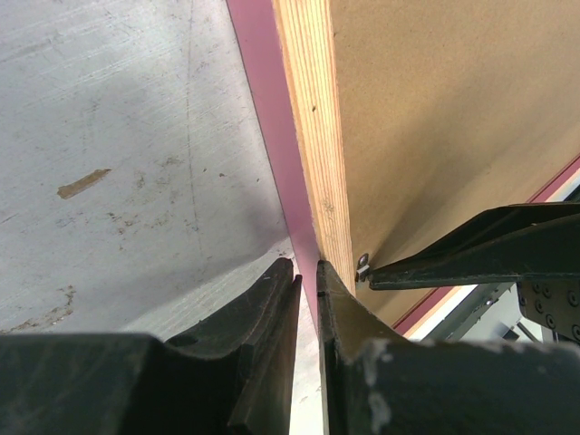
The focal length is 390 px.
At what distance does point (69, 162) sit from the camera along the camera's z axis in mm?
93

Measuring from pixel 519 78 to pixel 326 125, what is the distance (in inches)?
5.71

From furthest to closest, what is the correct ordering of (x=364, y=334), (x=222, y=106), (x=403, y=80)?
(x=403, y=80) → (x=222, y=106) → (x=364, y=334)

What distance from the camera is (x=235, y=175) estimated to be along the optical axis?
12.5 cm

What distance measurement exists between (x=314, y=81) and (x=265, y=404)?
7.9 centimetres

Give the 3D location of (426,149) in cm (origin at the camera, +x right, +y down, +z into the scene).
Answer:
(6.2, -3.0, 17.3)

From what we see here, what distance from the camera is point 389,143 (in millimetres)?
153

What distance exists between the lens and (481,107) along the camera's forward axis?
186 millimetres

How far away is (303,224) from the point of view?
0.142m

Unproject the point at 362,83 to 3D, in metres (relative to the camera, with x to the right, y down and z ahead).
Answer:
(0.024, -0.043, 0.127)

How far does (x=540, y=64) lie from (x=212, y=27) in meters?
0.193

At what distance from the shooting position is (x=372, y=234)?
18.1 centimetres

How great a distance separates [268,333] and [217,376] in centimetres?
3.8

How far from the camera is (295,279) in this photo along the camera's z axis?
0.152 metres

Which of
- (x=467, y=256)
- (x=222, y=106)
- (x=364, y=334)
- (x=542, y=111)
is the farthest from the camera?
(x=542, y=111)

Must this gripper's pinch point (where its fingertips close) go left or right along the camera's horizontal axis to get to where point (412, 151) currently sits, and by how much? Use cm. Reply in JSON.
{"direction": "right", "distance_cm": 4.8}

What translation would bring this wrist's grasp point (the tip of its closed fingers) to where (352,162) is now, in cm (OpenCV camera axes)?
(1.8, -3.9, -0.4)

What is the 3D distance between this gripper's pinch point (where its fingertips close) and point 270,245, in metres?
0.016

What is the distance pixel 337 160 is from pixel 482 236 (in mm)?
98

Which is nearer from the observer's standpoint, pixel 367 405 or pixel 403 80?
pixel 367 405

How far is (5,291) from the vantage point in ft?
0.330

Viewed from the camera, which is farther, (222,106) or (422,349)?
(222,106)

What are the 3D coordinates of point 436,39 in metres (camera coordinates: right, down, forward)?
(0.053, -0.064, 0.138)

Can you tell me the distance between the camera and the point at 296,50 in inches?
3.79

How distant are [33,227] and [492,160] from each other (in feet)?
0.751

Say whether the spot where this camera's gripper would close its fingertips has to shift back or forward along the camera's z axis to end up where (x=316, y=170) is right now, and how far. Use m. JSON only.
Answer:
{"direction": "back", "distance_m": 0.028}

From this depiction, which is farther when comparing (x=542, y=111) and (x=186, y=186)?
(x=542, y=111)
